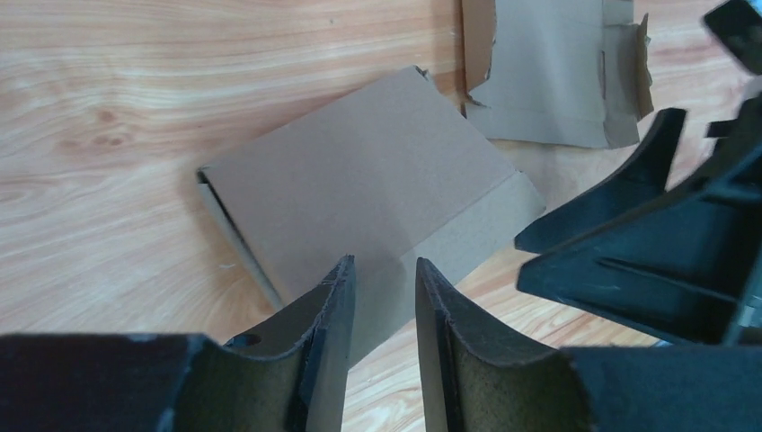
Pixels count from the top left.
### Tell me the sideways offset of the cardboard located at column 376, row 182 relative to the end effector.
Roughly 4 mm to the left.

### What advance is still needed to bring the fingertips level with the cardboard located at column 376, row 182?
Roughly 44 mm.

